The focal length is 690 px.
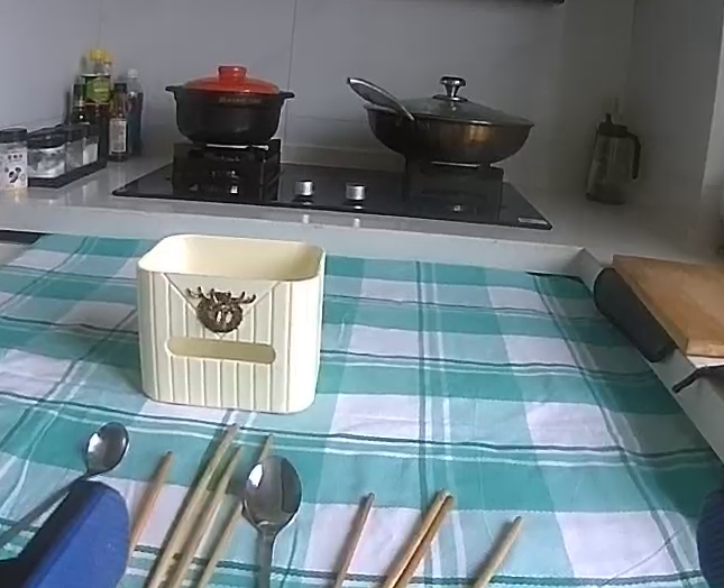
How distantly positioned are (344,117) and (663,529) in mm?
1277

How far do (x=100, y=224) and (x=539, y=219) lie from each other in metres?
0.75

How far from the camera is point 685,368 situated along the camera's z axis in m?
0.63

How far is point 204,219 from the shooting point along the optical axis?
1049 mm

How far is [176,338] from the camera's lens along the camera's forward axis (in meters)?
0.59

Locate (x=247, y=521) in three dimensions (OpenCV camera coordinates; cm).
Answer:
(-8.2, 16.0, 46.5)

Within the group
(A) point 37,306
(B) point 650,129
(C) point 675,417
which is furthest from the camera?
(B) point 650,129

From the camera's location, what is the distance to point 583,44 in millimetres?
1483

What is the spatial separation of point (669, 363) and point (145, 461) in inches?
20.39

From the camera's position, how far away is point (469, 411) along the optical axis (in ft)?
2.09

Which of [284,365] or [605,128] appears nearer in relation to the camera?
[284,365]

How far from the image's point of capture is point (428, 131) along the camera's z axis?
3.864 ft

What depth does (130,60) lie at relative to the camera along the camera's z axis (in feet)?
5.04

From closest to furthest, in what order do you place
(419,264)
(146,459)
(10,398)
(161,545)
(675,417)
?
(161,545), (146,459), (10,398), (675,417), (419,264)

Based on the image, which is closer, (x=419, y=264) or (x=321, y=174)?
(x=419, y=264)

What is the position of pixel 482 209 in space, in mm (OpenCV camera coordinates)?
(216, -153, 1228)

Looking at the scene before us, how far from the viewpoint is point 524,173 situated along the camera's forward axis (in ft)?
5.18

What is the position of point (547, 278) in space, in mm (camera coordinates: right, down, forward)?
(287, -23, 1044)

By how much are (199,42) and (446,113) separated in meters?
0.69

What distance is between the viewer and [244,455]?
54.7cm

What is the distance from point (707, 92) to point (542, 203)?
1.353 ft

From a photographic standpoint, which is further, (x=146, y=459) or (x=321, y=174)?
(x=321, y=174)

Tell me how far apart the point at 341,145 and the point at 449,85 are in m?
0.38
